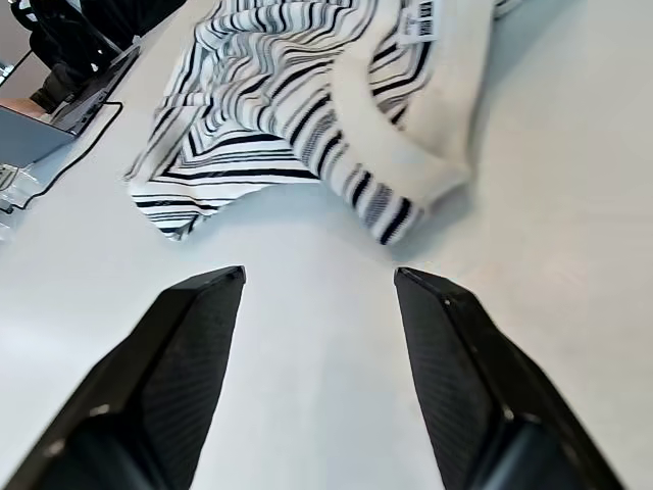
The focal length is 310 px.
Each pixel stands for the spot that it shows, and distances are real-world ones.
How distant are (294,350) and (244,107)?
0.523 feet

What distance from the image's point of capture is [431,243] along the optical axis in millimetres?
140

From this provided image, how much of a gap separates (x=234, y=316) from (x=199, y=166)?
0.542 feet

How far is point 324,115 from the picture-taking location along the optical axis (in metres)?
0.152

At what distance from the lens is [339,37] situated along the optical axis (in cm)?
21.2

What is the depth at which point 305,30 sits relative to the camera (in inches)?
9.58

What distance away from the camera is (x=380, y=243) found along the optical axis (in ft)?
0.458

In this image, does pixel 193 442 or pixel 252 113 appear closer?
pixel 193 442

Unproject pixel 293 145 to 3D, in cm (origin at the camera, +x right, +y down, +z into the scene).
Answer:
(-1.9, -6.2, 16.2)

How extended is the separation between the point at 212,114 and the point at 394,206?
180mm

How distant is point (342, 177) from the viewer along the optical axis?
0.143 meters

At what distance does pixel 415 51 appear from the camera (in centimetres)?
17.0

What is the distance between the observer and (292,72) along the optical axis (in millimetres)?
186

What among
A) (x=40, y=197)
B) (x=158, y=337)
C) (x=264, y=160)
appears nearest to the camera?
(x=158, y=337)

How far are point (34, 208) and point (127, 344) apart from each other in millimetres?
584

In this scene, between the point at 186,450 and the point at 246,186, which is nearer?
the point at 186,450

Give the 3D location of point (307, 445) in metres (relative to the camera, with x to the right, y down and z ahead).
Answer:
(-0.009, 0.072, 0.122)

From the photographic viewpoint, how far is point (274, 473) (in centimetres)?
12.2

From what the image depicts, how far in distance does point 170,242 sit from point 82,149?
15.80 inches

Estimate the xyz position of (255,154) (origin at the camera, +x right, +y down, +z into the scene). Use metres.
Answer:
(-0.047, -0.069, 0.198)

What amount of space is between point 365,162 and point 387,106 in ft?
0.141

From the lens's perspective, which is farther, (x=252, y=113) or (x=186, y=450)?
(x=252, y=113)

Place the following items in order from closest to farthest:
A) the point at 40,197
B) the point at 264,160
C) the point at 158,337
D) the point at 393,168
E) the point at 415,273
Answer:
the point at 158,337 → the point at 415,273 → the point at 393,168 → the point at 264,160 → the point at 40,197
